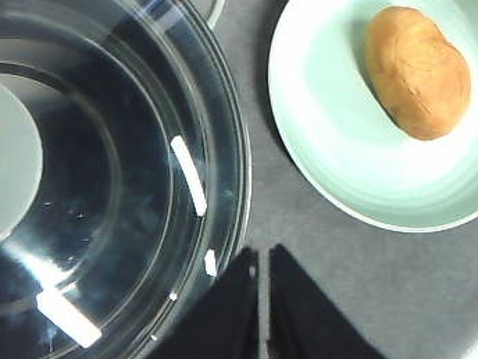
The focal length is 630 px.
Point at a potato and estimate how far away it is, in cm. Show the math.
Position in the image: (418, 74)
Endpoints: (371, 21), (457, 122)
Apparent span = √((457 - 371)² + (122 - 21)²) = 133 px
Actual span ≈ 9.1 cm
Depth = focal length · actual span / apparent span = 630 · 9.1 / 133 = 43.1 cm
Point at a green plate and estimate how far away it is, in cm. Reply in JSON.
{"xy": [395, 181], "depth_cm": 45.0}
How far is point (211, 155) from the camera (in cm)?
29.4
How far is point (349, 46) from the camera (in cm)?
46.0
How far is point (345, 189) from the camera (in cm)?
43.5
